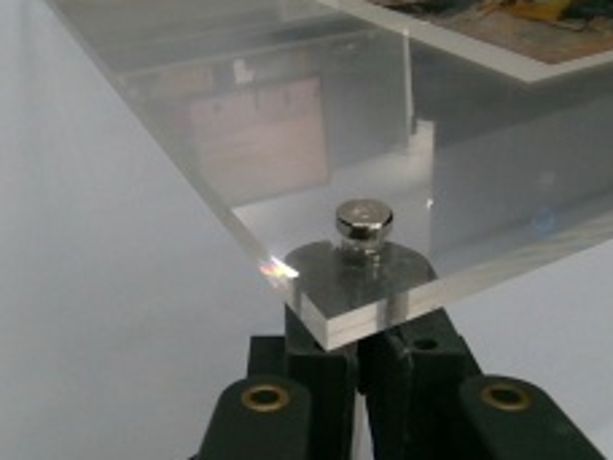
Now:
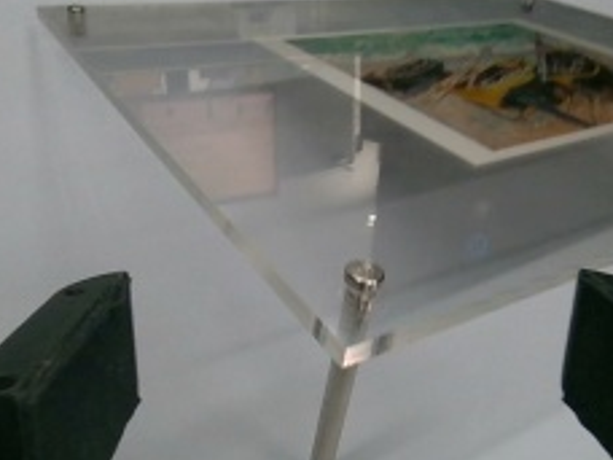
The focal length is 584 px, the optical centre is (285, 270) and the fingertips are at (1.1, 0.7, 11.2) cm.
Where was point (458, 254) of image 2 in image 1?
[520, 207]
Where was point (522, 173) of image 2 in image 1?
[596, 92]
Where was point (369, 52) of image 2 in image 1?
out of view
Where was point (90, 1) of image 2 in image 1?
out of view
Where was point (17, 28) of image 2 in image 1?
out of view
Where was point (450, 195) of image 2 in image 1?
[506, 137]
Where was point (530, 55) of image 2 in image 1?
out of view
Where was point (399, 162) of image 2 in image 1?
[428, 86]
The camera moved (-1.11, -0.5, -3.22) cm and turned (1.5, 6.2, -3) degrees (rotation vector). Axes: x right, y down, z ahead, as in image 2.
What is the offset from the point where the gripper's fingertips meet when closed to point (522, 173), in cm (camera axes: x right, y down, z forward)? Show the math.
Match in image 1: (596, 92)
Lens distortion: small
Corrected for the turn = (596, 92) rotated by (-1.5, -6.2, 3) degrees = (525, 131)
Shift in y = 131 − 173 = -42 px
Pixels from centre = 131 − 270 = -139 px
Depth = (focal length × move down − pixels from centre × move ahead) ÷ shift = (584 × (-0.5) − (-139) × (-3.22)) ÷ (-42) = (-292 − 447.58) ÷ (-42) = -739.58 ÷ (-42) = 17.6 cm
Right of the camera = (x − centre x) × depth ÷ focal length = (522 − 285) × 17.6 ÷ 584 = 7.1 cm
Down from the camera = (y − centre y) × depth ÷ focal length = (173 − 270) × 17.6 ÷ 584 = -2.9 cm
Offset = (right, down, depth) − fingertips = (7.1, -2.9, 17.6) − (1.1, 0.7, 11.2) = (6.0, -3.6, 6.4) cm
Between the fingers? no
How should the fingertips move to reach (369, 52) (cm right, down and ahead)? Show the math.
Match in image 1: out of view, so can't triangulate
Depth ≈ 25.0 cm
Right of the camera = (x − centre x) × depth ÷ focal length = (369 − 285) × 25.0 ÷ 584 = 3.6 cm
Down from the camera = (y − centre y) × depth ÷ focal length = (52 − 270) × 25.0 ÷ 584 = -9.3 cm
Offset = (right, down, depth) − fingertips = (3.6, -9.3, 25.0) − (1.1, 0.7, 11.2) = (2.5, -10.0, 13.8) cm
Between the fingers? no
